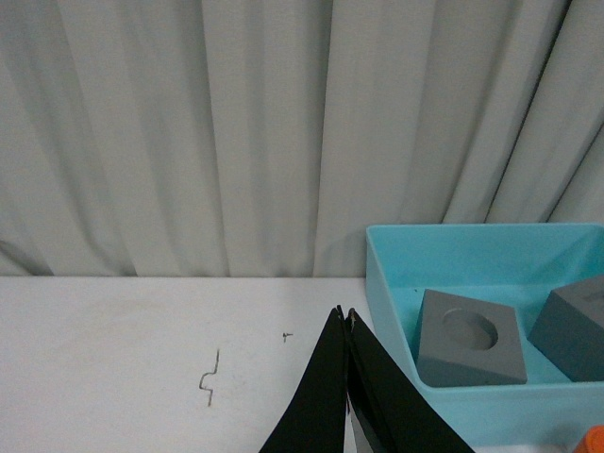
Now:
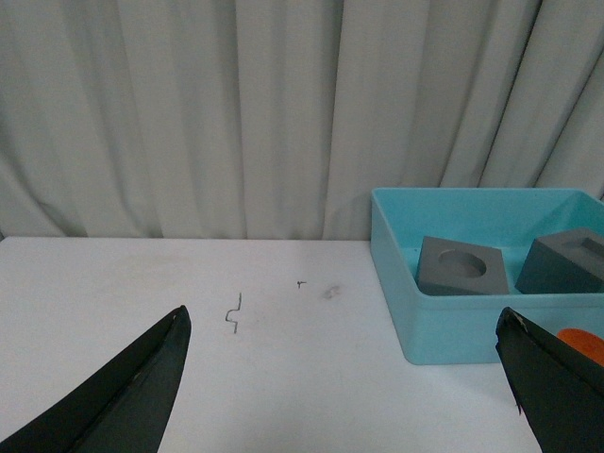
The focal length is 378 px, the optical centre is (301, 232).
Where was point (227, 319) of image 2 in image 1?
[202, 386]
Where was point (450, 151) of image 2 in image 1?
[455, 184]
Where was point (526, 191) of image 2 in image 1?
[539, 226]
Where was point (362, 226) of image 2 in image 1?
[357, 262]
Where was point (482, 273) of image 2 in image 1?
[493, 341]
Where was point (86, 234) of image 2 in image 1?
[52, 273]
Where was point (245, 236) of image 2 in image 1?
[228, 273]
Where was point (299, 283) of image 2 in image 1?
[285, 336]
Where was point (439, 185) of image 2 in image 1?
[442, 219]
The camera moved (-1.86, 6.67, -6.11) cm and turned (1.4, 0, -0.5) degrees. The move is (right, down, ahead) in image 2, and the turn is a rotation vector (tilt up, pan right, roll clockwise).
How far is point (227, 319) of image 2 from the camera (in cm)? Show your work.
In image 1: (202, 386)
Lens distortion: small
With the camera's turn undone = (202, 386) rotated by (-1.4, 0, 0.5) degrees = (200, 396)
Shift in y = 396 - 319 = 77 px
Pixels from centre = 396 - 232 = 164 px
Depth = (focal length * move down - pixels from centre * move ahead) / shift = (378 * 6.67 - 164 * (-6.11)) / 77 = (2521.26 - (-1002.04)) / 77 = 3523.3 / 77 = 45.8 cm
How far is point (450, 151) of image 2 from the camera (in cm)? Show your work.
In image 1: (455, 184)
Lens distortion: small
With the camera's turn undone = (455, 184) rotated by (-1.4, 0, 0.5) degrees = (455, 195)
Shift in y = 195 - 151 = 44 px
Pixels from centre = 195 - 232 = -37 px
Depth = (focal length * move down - pixels from centre * move ahead) / shift = (378 * 6.67 - (-37) * (-6.11)) / 44 = (2521.26 - 226.07) / 44 = 2295.19 / 44 = 52.2 cm
